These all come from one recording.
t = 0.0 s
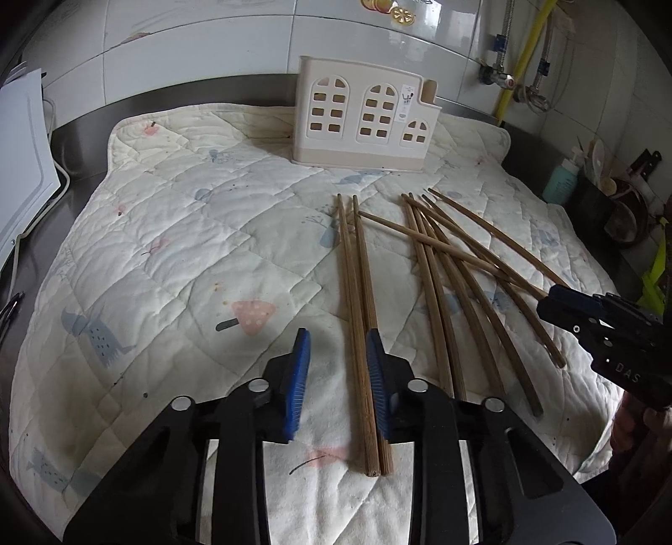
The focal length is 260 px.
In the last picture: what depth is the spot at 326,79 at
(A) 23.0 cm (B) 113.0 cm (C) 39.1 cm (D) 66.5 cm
A
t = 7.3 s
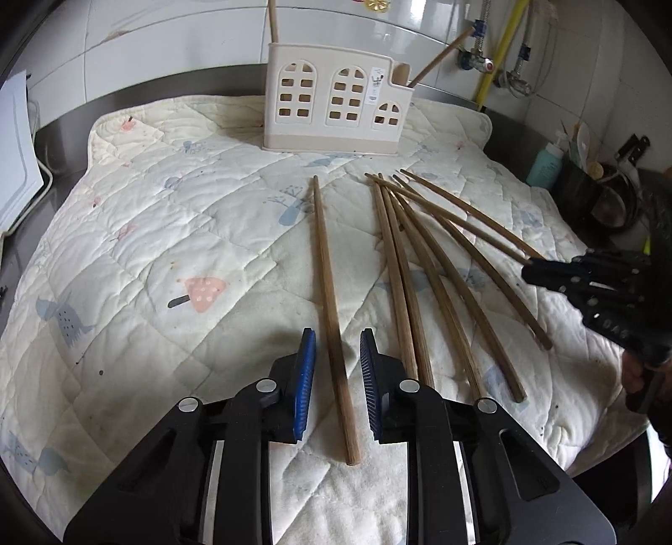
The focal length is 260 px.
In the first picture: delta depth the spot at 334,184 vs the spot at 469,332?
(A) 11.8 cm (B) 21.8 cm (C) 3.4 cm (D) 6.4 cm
A
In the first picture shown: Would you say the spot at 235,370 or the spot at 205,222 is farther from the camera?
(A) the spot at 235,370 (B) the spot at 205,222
B
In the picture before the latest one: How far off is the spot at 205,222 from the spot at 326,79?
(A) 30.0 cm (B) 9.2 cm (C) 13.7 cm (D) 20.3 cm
D
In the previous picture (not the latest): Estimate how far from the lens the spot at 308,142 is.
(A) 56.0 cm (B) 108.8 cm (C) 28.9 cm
C
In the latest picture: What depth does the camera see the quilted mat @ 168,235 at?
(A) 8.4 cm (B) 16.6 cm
B
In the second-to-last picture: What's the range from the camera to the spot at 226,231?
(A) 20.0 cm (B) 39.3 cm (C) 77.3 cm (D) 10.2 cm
A
